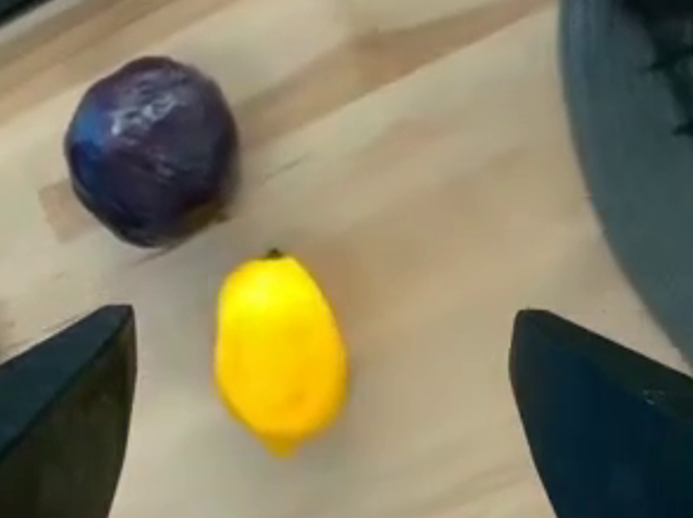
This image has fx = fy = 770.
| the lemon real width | 4.7 cm |
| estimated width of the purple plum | 6.2 cm |
